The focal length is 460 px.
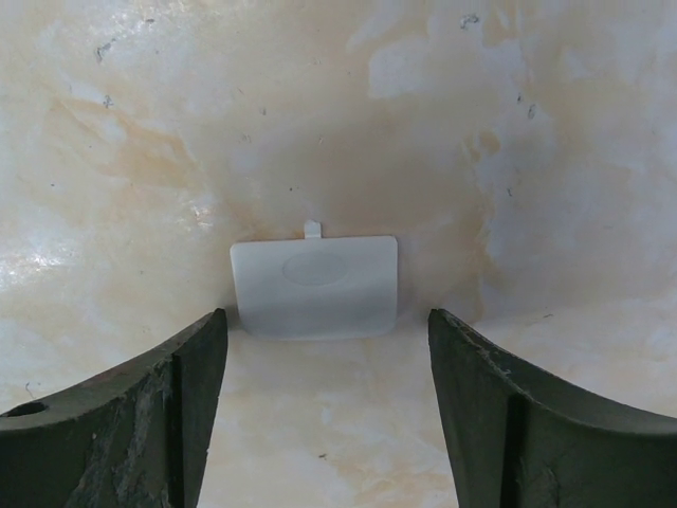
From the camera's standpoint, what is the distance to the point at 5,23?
0.352ft

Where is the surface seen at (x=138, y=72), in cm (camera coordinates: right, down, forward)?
(-5.0, -4.5, 11.3)

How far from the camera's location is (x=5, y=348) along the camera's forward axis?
157mm

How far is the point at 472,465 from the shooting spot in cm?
10.2

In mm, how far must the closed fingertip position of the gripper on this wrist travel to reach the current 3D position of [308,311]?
7

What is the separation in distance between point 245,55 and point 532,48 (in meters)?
0.070

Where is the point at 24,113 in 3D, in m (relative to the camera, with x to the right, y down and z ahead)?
(-0.081, -0.036, 0.117)

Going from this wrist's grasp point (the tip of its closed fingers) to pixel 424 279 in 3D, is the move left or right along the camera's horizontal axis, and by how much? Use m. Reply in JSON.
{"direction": "right", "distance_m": 0.031}

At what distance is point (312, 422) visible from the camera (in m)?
0.175

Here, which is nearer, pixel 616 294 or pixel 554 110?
pixel 554 110

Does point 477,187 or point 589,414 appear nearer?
point 589,414

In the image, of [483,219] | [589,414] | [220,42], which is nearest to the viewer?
[589,414]

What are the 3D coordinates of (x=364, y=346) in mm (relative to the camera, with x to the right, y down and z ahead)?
(9, 32, 157)

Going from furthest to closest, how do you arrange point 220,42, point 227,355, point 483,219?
1. point 227,355
2. point 483,219
3. point 220,42

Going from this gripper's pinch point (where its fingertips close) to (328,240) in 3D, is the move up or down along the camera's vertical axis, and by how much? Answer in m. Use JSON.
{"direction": "up", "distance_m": 0.025}

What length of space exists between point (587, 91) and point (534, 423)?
8.7 centimetres

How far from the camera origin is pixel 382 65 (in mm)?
112

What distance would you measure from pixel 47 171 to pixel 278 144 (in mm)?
65

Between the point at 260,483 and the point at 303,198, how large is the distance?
133mm

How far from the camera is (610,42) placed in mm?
110

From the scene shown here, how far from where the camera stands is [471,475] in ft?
0.334

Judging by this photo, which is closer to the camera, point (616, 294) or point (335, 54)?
point (335, 54)

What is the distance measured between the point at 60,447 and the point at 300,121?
0.292ft

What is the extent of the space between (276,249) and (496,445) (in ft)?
0.259

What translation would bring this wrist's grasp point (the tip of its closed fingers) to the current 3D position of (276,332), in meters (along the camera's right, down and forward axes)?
(-0.017, 0.005, 0.004)

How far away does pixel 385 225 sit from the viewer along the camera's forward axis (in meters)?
0.134

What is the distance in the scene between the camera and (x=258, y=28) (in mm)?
108
